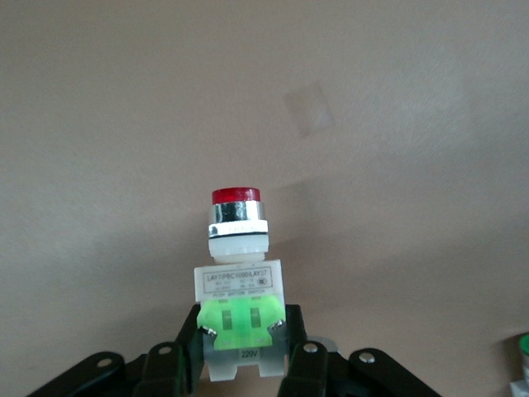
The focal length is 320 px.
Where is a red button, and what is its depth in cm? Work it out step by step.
Position in the image: (228, 194)
Edges: (213, 196), (259, 192)
Size in pixels = √((259 - 213)² + (196 - 192)²) = 46 px
Physical size ≈ 2.2 cm
Distance = focal length · physical size / size in pixels = 320 · 2.2 / 46 = 15.3 cm
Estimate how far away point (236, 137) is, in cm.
19.9
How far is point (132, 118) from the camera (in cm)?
20.2
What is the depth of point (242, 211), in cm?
14.3
